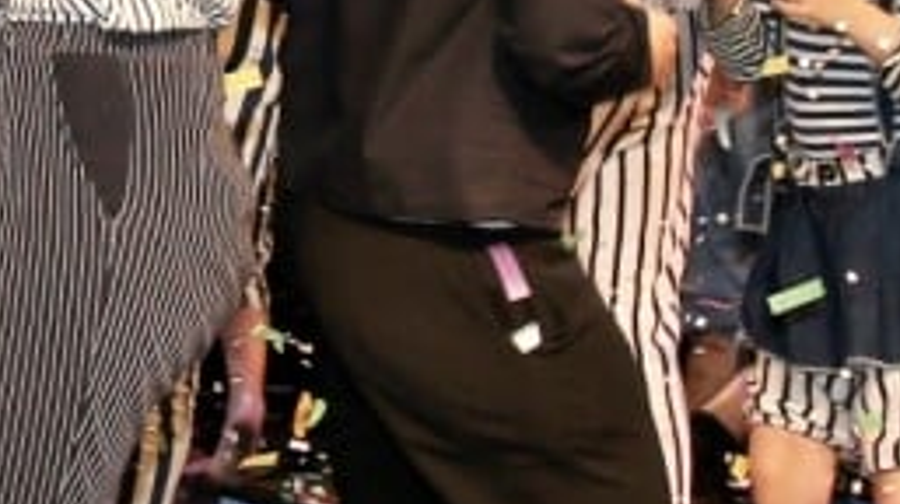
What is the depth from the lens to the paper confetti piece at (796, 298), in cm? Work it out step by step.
Opposite edges: (766, 308), (825, 288)
Physical span across the line of sight ≈ 8.1 cm
Span in the image = √((825 − 766)² + (308 − 288)²) = 62 px
Focal length ≈ 3390 px
Depth = focal length × physical span ÷ span in the image = 3390 × 8.1 ÷ 62 = 442.9 cm
